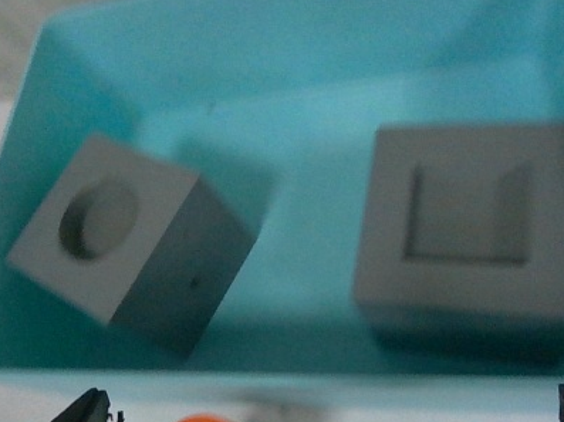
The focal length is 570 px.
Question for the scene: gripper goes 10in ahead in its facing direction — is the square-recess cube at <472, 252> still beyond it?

No.

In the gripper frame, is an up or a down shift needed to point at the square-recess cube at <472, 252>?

Down.

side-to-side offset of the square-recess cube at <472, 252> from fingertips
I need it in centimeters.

Right: 7.9cm.

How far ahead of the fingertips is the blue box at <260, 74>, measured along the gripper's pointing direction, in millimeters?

329mm.

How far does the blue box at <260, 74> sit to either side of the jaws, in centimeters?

Left: 1.5cm.

